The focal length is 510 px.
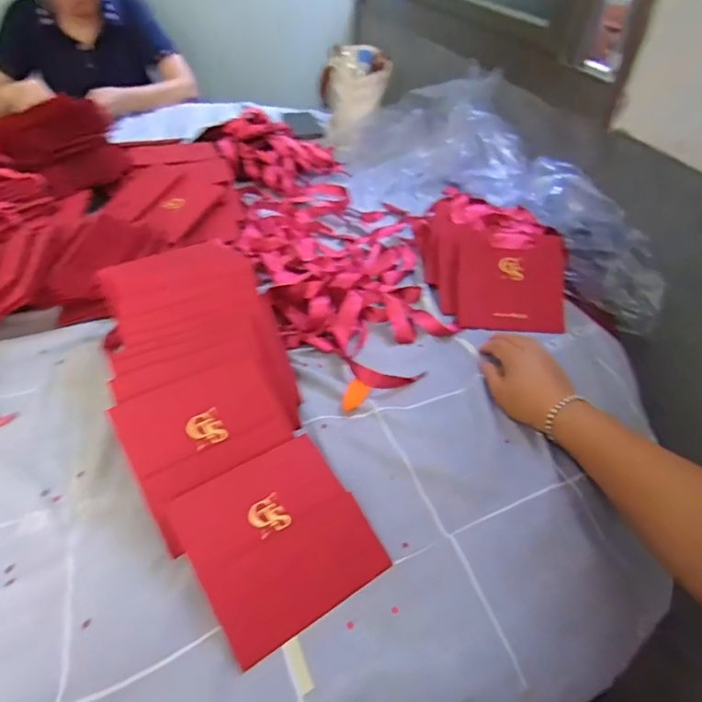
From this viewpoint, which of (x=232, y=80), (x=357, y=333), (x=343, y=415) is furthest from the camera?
(x=232, y=80)

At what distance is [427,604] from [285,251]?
513mm

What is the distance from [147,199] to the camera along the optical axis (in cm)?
80.8

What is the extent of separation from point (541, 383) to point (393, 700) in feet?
1.067

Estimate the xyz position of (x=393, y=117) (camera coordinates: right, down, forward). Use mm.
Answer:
(85, -465, 1018)

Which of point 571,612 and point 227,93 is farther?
point 227,93

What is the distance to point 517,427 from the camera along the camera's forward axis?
0.545 m

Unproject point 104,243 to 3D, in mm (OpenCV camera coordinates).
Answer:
(-313, -136, 650)

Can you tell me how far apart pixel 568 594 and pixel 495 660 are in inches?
3.92

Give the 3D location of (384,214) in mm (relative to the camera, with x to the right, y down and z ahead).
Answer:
(58, -236, 884)

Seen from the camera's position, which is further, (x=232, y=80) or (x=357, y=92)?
(x=232, y=80)

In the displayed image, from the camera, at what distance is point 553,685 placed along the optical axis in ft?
1.296

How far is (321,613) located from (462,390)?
0.289m

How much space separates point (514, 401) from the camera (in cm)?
55.9

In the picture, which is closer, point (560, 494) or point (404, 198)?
point (560, 494)

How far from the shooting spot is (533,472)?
1.623 feet

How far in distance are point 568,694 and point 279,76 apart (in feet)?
6.416

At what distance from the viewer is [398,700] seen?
1.206 ft

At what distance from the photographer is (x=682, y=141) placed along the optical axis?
0.687 meters

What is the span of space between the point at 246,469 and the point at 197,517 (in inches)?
2.29

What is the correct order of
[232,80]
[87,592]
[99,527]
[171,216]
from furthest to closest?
1. [232,80]
2. [171,216]
3. [99,527]
4. [87,592]

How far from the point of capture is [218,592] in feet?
1.286

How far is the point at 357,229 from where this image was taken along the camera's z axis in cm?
86.2
